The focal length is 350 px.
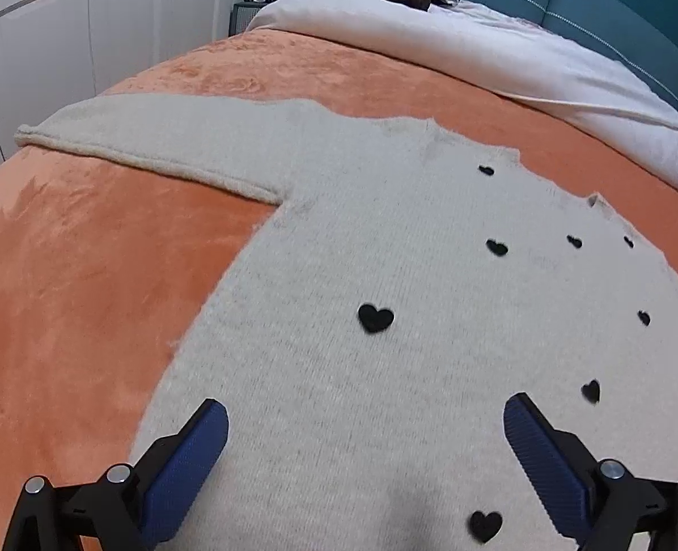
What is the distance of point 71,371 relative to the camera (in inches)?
5.79

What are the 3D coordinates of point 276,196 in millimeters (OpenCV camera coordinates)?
(-48, -60, 259)

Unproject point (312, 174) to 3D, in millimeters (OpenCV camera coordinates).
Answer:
(-22, -83, 279)

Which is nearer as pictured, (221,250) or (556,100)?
(221,250)

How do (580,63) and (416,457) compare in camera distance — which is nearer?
(416,457)

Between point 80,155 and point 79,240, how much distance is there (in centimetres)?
14.0

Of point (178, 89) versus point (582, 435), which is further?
point (178, 89)

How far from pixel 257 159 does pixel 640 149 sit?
107.9 centimetres

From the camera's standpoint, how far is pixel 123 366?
158 mm

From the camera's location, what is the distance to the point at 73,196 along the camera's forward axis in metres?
0.232

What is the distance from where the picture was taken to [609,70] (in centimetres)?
72.5

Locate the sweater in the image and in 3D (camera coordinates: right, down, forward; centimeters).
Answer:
[393, 298], at (3.3, 1.4, 20.9)

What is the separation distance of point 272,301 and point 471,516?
0.154 meters

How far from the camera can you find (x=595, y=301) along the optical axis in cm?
24.7

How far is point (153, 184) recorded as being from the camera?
257 mm

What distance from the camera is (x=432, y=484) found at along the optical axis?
0.138 metres

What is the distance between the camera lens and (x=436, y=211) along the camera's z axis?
0.906 feet

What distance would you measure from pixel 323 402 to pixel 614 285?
304mm
